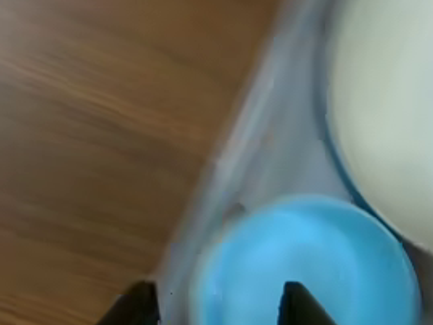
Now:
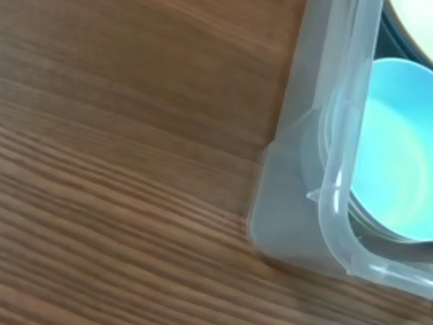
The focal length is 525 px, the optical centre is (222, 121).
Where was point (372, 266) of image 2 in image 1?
out of view
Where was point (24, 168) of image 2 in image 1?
out of view
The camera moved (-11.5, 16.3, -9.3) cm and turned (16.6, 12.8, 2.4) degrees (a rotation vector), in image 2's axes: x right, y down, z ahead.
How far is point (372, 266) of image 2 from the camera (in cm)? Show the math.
Same point in image 1: out of view, so can't triangulate
Depth by eye ≈ 21.9 cm
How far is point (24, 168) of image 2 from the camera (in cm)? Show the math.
Same point in image 1: out of view, so can't triangulate
Depth by eye ≈ 31.2 cm
